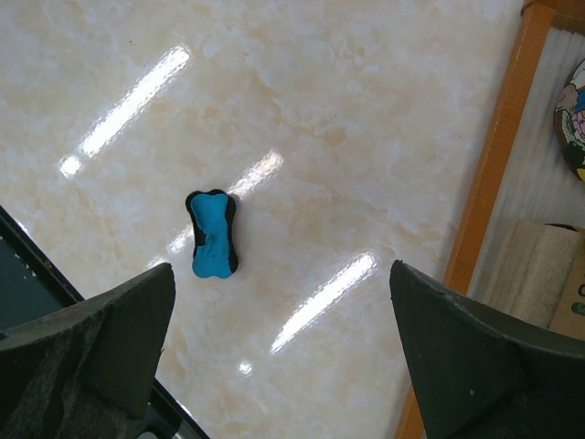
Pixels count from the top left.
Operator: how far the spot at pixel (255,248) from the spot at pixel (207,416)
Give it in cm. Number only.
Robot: 17.2
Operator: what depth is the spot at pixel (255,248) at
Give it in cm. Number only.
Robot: 32.7
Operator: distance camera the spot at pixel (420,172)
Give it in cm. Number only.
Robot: 31.3
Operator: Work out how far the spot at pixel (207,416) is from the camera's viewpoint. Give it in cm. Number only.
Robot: 34.3
